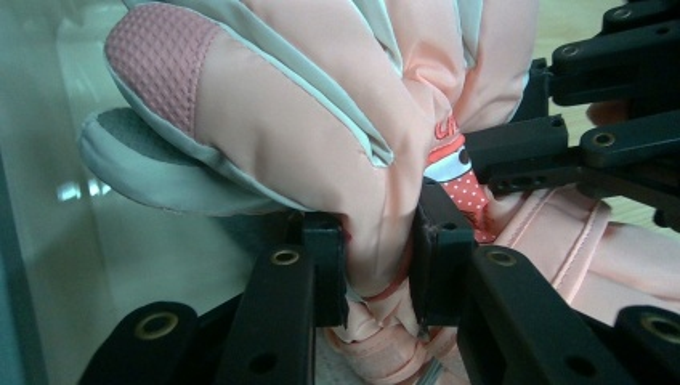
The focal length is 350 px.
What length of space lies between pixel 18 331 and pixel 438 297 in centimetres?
15.2

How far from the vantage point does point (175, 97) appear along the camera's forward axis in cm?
6.6

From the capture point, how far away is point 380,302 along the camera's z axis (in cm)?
9.2

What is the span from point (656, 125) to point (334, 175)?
84 mm

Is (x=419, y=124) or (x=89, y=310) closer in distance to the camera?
(x=419, y=124)

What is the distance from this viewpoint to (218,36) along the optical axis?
0.066m

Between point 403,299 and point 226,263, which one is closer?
point 403,299

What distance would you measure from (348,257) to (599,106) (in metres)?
0.117

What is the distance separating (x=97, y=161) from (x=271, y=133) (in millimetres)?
40

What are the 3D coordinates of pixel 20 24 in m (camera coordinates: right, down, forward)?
(-0.143, -0.075, 0.155)

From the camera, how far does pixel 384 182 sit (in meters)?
0.078

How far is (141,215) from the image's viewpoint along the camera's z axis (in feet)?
0.510

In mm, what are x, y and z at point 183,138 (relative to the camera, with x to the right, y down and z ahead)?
(-32, -11, 71)

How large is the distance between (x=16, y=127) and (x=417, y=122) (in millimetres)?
168

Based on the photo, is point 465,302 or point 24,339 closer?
point 465,302

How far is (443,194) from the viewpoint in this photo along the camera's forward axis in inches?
3.43

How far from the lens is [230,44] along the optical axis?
66mm

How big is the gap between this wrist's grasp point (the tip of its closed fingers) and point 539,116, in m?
0.073

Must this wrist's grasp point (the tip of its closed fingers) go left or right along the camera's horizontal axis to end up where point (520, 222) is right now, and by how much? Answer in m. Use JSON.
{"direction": "right", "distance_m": 0.047}

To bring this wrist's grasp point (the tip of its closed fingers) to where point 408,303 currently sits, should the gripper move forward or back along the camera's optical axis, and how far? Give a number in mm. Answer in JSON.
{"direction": "back", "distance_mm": 20}

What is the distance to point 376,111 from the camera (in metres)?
0.073

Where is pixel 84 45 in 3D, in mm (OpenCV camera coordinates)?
(-124, -71, 167)

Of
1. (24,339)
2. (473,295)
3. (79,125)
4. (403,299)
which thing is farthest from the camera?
(79,125)

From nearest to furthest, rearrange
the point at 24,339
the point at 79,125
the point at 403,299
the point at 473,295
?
the point at 473,295 → the point at 403,299 → the point at 24,339 → the point at 79,125

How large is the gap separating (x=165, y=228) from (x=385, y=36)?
13.2 centimetres

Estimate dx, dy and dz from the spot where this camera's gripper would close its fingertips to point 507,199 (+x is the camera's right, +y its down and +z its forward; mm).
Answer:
(45, -5, 0)

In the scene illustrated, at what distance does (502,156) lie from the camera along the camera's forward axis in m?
0.094
